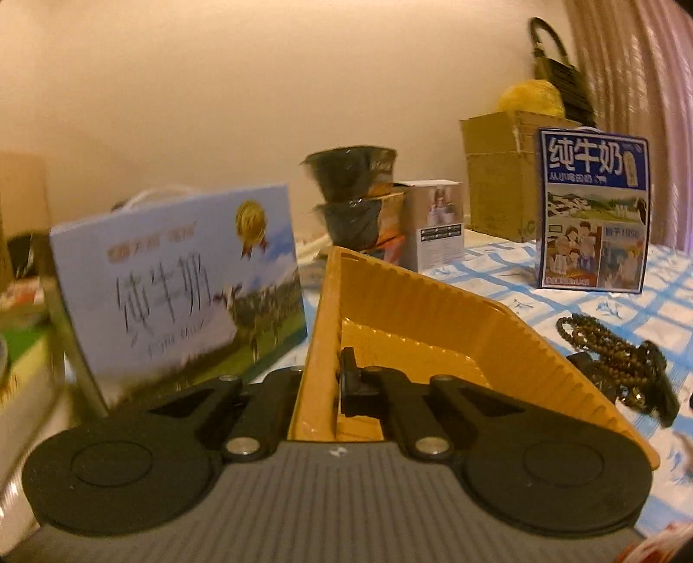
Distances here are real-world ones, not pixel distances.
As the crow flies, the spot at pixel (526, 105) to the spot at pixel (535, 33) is 73 cm.
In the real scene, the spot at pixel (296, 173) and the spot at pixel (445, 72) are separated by 80 cm, point to point.
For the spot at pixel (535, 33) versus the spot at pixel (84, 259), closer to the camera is the spot at pixel (84, 259).
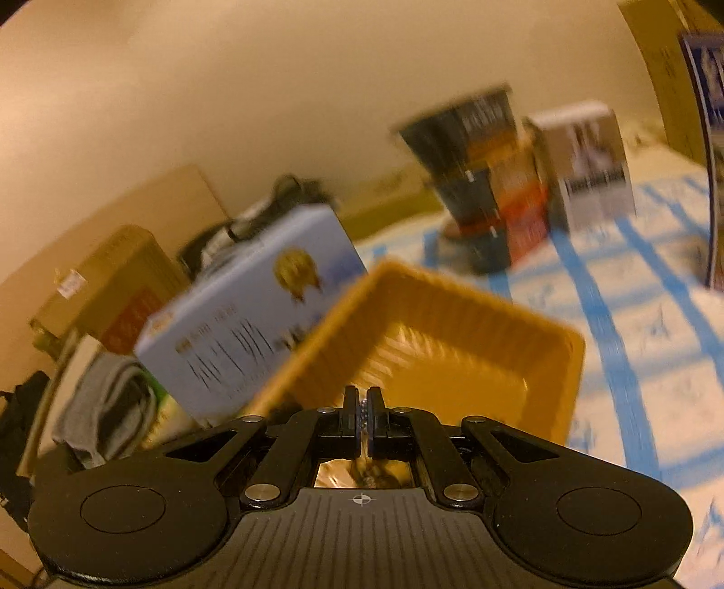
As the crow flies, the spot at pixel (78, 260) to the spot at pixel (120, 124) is 69 cm.
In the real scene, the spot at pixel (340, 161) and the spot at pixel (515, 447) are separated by 115 cm, point to point.
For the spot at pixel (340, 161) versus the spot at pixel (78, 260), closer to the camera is the spot at pixel (78, 260).
